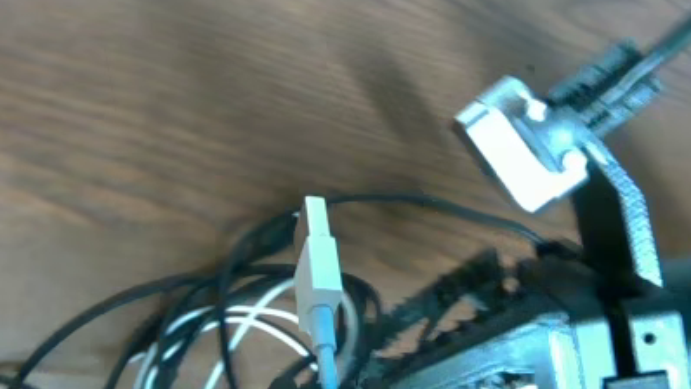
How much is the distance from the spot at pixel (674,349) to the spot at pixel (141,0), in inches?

Just about 13 inches.

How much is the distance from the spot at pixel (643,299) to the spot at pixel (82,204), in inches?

Just about 10 inches.

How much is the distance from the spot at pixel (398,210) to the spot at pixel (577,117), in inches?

Just about 8 inches.

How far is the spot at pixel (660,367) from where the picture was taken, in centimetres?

Estimated at 14 centimetres.

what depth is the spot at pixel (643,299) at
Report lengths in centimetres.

That's 15 centimetres.

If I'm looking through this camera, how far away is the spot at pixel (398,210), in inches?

That's 15 inches.

